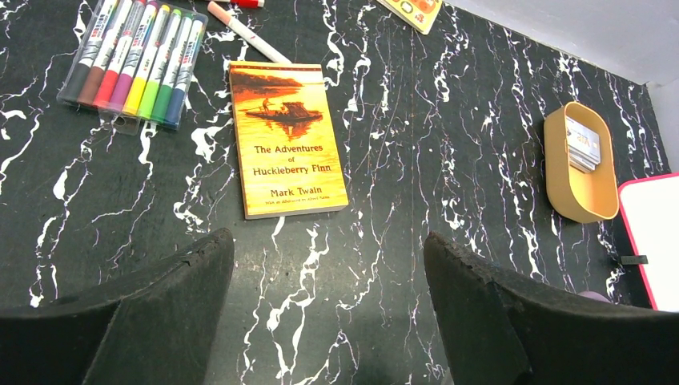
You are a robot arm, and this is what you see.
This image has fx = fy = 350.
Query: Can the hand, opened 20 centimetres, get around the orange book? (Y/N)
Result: Y.
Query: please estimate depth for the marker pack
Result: ~34.6 centimetres.
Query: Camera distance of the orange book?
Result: ~37.4 centimetres.
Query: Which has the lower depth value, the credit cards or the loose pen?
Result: The loose pen.
